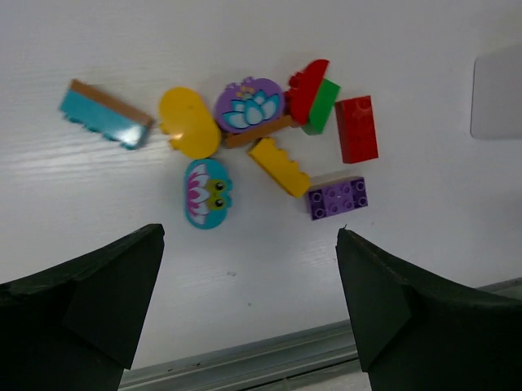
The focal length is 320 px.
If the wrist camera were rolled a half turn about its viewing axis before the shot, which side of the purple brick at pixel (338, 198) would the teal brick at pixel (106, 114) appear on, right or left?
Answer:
Right
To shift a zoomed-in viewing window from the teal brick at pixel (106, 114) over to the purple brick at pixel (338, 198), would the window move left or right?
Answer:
Right
